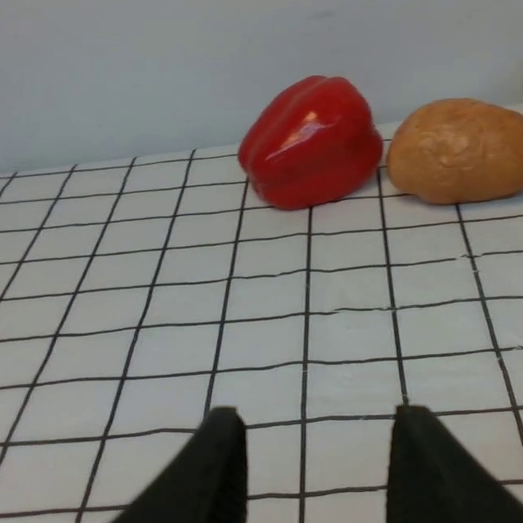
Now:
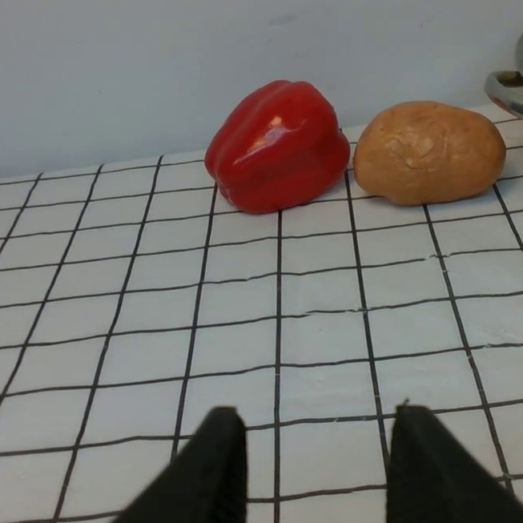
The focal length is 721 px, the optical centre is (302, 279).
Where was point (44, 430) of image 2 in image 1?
[73, 420]
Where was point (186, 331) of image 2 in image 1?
[214, 325]
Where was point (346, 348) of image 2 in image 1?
[374, 347]
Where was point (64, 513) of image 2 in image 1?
[91, 503]
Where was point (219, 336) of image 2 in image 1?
[247, 332]
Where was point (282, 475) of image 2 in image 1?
[308, 471]
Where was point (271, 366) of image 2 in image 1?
[298, 362]
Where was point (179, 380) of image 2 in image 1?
[207, 374]
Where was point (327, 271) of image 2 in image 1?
[356, 269]
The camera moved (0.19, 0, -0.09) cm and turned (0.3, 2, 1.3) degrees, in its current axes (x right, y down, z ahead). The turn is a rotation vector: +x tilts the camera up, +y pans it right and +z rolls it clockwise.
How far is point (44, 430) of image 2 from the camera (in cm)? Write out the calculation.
Match in image 1: (73, 420)
Lens distortion: small
Without the rotation = (73, 420) rotated by (-0.3, -2, -1.3) degrees = (48, 431)
Parallax in x = 48 - 44 = 4 px, too small to triangulate
Depth by eye: about 34.1 cm
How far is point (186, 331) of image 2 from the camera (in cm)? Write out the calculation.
Match in image 1: (214, 325)
Lens distortion: small
Without the rotation = (214, 325) rotated by (-0.3, -2, -1.3) degrees = (189, 331)
Parallax in x = 189 - 186 = 3 px, too small to triangulate
Depth by eye: about 38.8 cm
